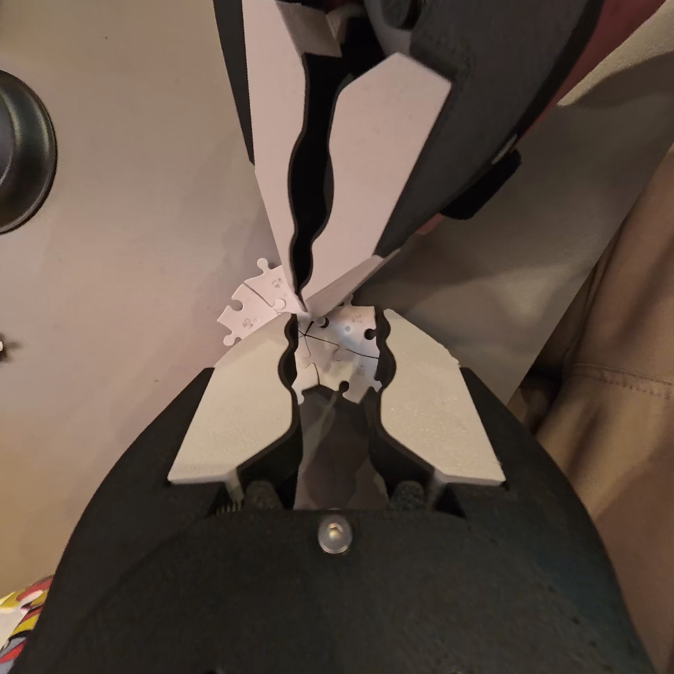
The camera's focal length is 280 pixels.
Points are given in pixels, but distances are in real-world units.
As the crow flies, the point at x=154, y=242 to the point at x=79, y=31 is 12.0 cm.
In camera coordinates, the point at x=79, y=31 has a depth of 15.3 cm.
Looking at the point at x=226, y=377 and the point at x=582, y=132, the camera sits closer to the point at x=226, y=377.
